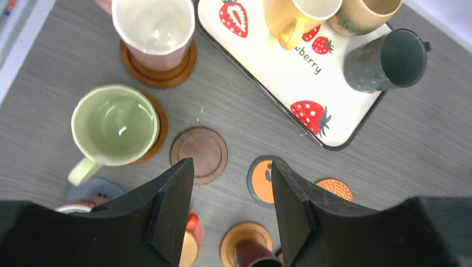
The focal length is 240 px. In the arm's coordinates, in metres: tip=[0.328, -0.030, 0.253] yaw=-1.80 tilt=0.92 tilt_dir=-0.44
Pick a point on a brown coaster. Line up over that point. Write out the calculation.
Brown coaster: pixel (198, 144)
Where the gripper would land: (192, 149)
Gap right in the image ≈ 0.010 m
Gap up in the image ≈ 0.007 m
Image right, in the arm's axes = (cos(yaw), sin(yaw)) = (cos(-1.80), sin(-1.80)) = (-0.227, -0.974)
Image up, in the arm's axes = (-sin(yaw), cos(yaw)) = (0.974, -0.227)
Move = gap right × image right + gap up × image up = 0.010 × (-0.227, -0.974) + 0.007 × (0.974, -0.227) = (0.005, -0.011) m
Target = tip + move = (0.328, -0.030) + (0.005, -0.011) = (0.333, -0.041) m
Distance to move = √(0.005² + (-0.011)²) = 0.012 m
Lined up before the move (within 0.02 m)? 0.012 < 0.02, so yes
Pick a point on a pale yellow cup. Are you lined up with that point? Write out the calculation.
Pale yellow cup: pixel (294, 16)
Where the gripper would land: (192, 149)
Gap right in the image ≈ 0.121 m
Gap up in the image ≈ 0.178 m
Image right, in the arm's axes = (cos(yaw), sin(yaw)) = (cos(-1.80), sin(-1.80)) = (-0.227, -0.974)
Image up, in the arm's axes = (-sin(yaw), cos(yaw)) = (0.974, -0.227)
Move = gap right × image right + gap up × image up = 0.121 × (-0.227, -0.974) + 0.178 × (0.974, -0.227) = (0.146, -0.158) m
Target = tip + move = (0.328, -0.030) + (0.146, -0.158) = (0.474, -0.188) m
Distance to move = √(0.146² + (-0.158)²) = 0.215 m
Lined up (within 0.02 m)? 0.215 ≥ 0.02, so no
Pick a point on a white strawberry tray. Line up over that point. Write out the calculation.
White strawberry tray: pixel (299, 77)
Where the gripper would land: (192, 149)
Gap right in the image ≈ 0.182 m
Gap up in the image ≈ 0.124 m
Image right, in the arm's axes = (cos(yaw), sin(yaw)) = (cos(-1.80), sin(-1.80)) = (-0.227, -0.974)
Image up, in the arm's axes = (-sin(yaw), cos(yaw)) = (0.974, -0.227)
Move = gap right × image right + gap up × image up = 0.182 × (-0.227, -0.974) + 0.124 × (0.974, -0.227) = (0.079, -0.205) m
Target = tip + move = (0.328, -0.030) + (0.079, -0.205) = (0.407, -0.235) m
Distance to move = √(0.079² + (-0.205)²) = 0.220 m
Lined up before the move (within 0.02 m)? 0.220 ≥ 0.02, so no
